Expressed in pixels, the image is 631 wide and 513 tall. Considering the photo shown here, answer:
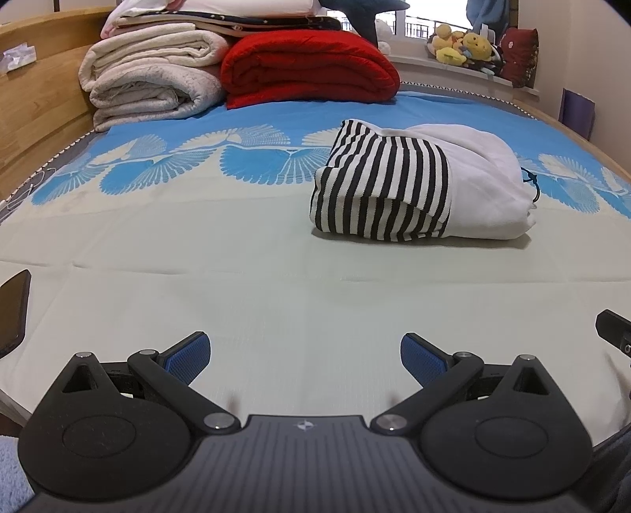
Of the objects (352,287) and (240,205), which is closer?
(352,287)

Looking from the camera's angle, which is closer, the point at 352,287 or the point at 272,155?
the point at 352,287

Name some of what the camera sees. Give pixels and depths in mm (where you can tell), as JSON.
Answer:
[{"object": "wooden headboard", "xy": [28, 99]}, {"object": "red quilt", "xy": [308, 67], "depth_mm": 788}, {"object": "bed", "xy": [237, 300], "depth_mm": 286}]

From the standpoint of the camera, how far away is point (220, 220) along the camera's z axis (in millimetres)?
384

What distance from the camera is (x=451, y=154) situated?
34.2 cm

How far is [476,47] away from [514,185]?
4.943ft

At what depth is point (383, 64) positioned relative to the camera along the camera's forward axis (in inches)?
31.16

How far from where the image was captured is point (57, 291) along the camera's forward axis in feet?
0.981

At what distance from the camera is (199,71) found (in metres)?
0.802

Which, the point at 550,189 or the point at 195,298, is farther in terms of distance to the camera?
the point at 550,189

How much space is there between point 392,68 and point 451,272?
863 millimetres

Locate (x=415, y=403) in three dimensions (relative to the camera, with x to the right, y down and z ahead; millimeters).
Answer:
(28, 35, 67)

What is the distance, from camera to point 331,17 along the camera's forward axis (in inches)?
30.19

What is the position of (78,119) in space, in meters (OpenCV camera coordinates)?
(-0.947, -0.611, 0.831)

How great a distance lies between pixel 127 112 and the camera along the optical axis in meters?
0.860

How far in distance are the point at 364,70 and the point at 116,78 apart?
0.886 meters

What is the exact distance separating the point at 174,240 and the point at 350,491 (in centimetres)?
37.0

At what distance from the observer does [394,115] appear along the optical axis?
75.4cm
